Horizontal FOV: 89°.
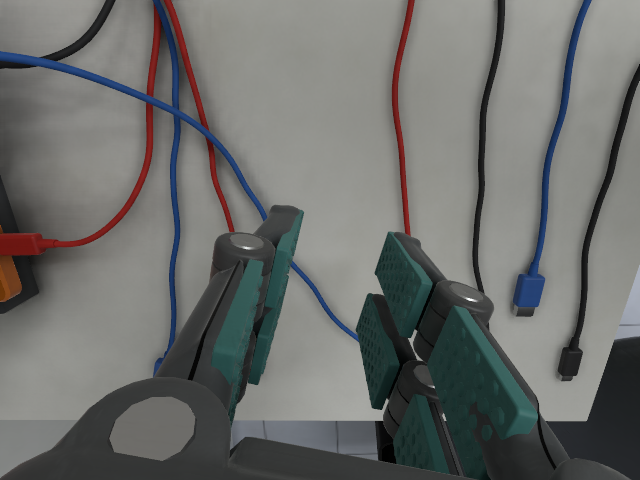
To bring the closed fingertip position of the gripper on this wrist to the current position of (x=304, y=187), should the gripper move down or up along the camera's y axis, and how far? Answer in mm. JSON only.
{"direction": "up", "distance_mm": 55}

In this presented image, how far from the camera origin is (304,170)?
0.694ft

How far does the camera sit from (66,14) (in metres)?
0.185

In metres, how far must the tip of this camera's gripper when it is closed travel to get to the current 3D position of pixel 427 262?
0.038

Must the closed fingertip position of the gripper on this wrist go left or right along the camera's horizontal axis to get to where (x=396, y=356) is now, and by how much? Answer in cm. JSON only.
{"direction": "right", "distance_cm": 2.0}

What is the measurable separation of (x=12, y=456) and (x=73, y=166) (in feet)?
1.368

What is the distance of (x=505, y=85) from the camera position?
19.4 cm

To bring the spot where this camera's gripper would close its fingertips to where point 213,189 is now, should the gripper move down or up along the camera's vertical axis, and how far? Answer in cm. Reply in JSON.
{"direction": "up", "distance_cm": 5.4}

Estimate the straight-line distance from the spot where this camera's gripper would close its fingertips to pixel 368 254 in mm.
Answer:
107

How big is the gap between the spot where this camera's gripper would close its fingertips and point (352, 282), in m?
0.112

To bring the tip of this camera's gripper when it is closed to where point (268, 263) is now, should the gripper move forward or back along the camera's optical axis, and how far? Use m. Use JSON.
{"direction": "back", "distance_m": 0.042}

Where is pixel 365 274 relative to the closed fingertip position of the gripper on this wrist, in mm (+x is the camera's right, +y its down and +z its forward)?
(28, 4, 108)

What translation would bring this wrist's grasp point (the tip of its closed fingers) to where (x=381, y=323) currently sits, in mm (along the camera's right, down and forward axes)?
(19, 11, -2)

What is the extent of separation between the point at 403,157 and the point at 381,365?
0.137 meters

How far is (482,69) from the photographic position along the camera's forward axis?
0.628 feet

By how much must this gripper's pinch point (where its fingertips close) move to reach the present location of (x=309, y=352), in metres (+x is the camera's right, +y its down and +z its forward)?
(-0.013, 0.068, 0.130)

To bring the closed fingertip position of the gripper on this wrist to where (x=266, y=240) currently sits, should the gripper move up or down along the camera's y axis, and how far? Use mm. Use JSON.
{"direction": "up", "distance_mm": 21}

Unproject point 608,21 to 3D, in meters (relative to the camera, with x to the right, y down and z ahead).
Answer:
(0.161, -0.122, 0.183)

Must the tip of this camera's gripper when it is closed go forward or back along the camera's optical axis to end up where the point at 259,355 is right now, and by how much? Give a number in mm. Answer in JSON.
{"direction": "back", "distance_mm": 24}

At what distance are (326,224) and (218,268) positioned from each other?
0.144 meters
